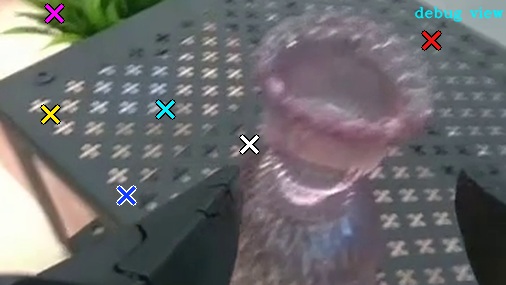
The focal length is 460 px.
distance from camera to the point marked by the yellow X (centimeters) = 19.0
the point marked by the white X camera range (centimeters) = 18.9
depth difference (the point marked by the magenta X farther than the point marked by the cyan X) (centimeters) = 8.7
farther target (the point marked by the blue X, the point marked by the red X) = point marked by the red X
